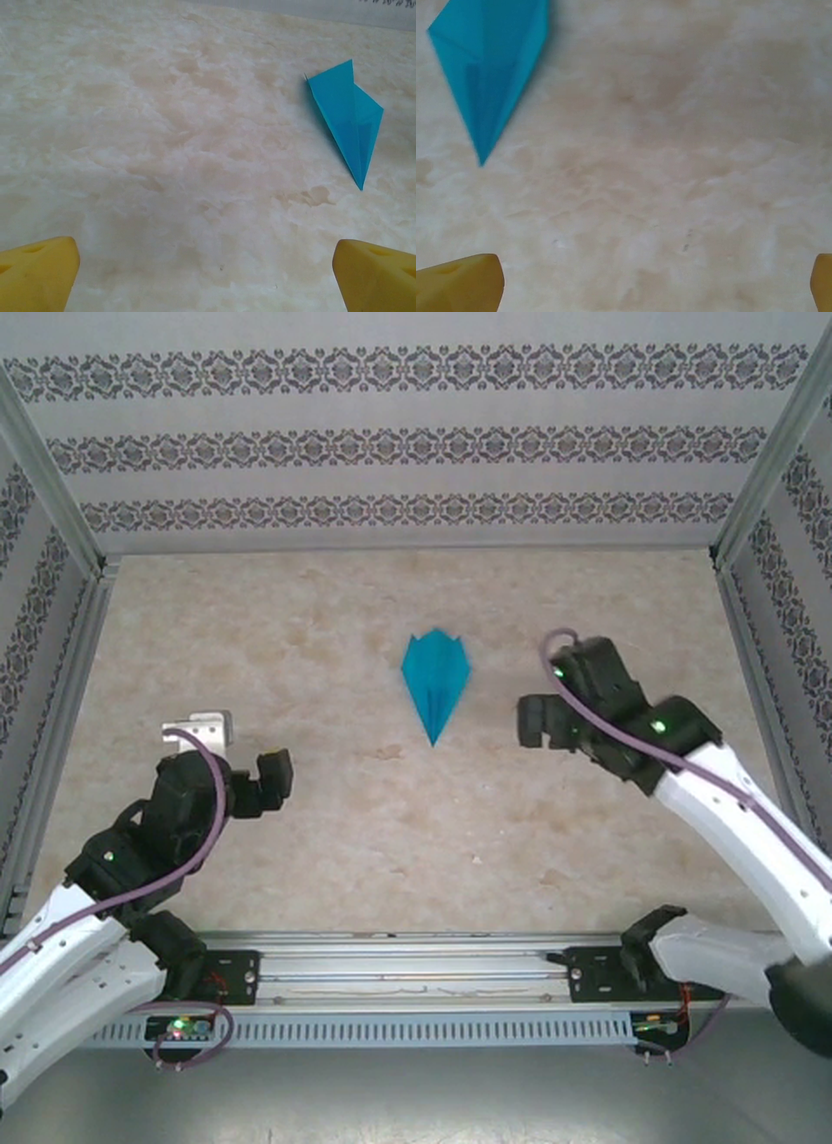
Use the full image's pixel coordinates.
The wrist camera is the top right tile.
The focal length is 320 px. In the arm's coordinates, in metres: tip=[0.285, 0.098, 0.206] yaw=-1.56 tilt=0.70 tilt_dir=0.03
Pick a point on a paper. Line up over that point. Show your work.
Paper: at (493, 44)
Spot straight below the gripper: (660, 245)
Offset right in the image ≈ -0.159 m
Offset up in the image ≈ 0.186 m
Image right, in the arm's axes = (cos(yaw), sin(yaw)) = (cos(-1.56), sin(-1.56)) = (0.011, -1.000)
Image up, in the arm's axes = (-sin(yaw), cos(yaw)) = (1.000, 0.011)
Move = offset right × image right + offset up × image up = -0.159 × (0.011, -1.000) + 0.186 × (1.000, 0.011) = (0.184, 0.161) m
New position = tip + move = (0.285, 0.098) + (0.184, 0.161) = (0.469, 0.259) m
Distance to move = √(0.184² + 0.161²) = 0.244 m
Lined up to begin with (within 0.02 m)? 0.244 ≥ 0.02, so no
